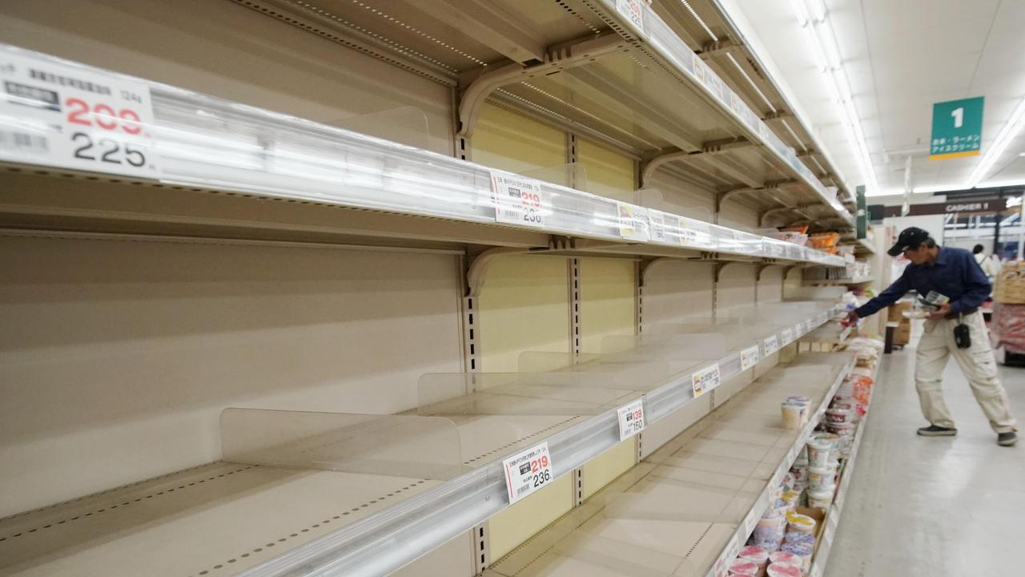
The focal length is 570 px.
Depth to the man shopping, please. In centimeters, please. 395 cm
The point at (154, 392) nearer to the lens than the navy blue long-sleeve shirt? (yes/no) yes
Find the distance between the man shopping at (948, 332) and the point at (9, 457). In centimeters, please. 488 cm
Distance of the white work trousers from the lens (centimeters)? 388 cm
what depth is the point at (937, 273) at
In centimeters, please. 387 cm
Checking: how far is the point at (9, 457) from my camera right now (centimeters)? 109 cm
